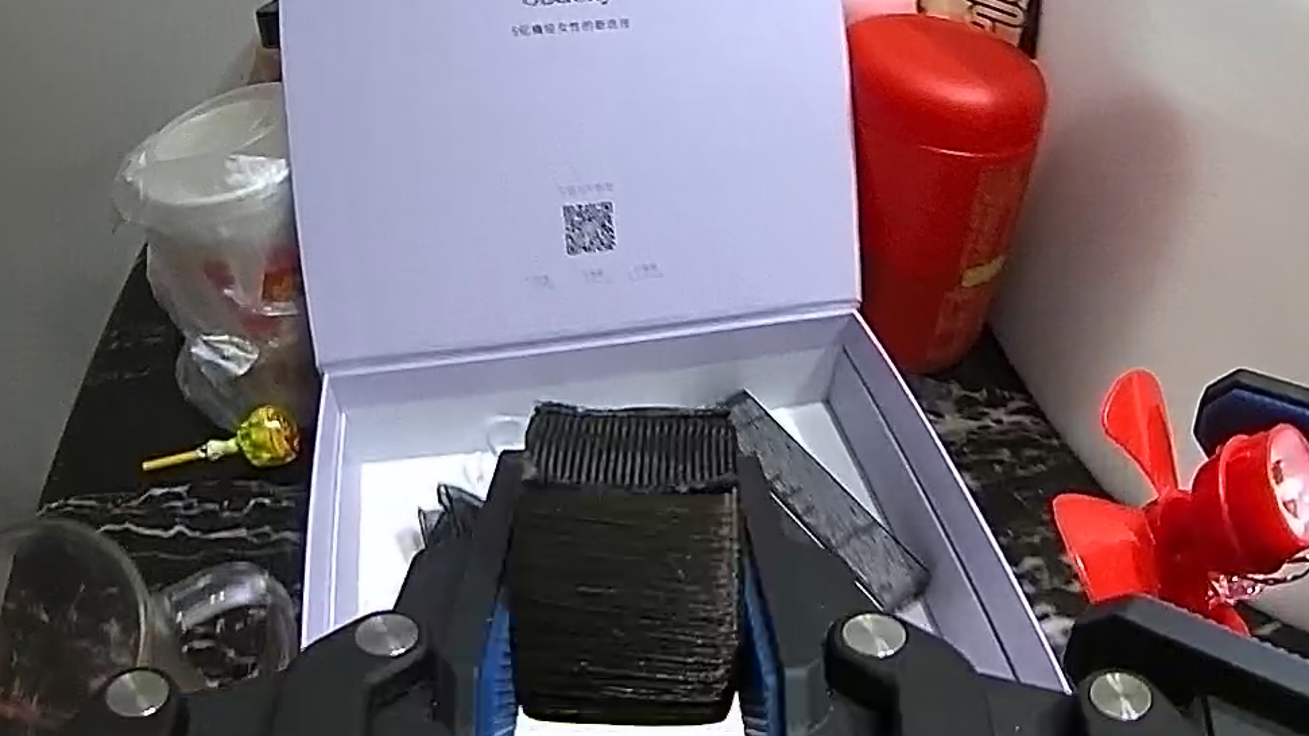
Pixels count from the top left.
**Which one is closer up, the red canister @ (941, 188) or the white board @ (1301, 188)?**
It's the white board.

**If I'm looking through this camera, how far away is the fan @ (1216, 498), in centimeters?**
It's 8.5 cm away.

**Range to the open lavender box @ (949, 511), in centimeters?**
Maybe 27.1 cm.

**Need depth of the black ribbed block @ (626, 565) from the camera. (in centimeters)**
8.6 cm from the camera.

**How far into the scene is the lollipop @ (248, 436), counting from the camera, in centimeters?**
33.3 cm or so.

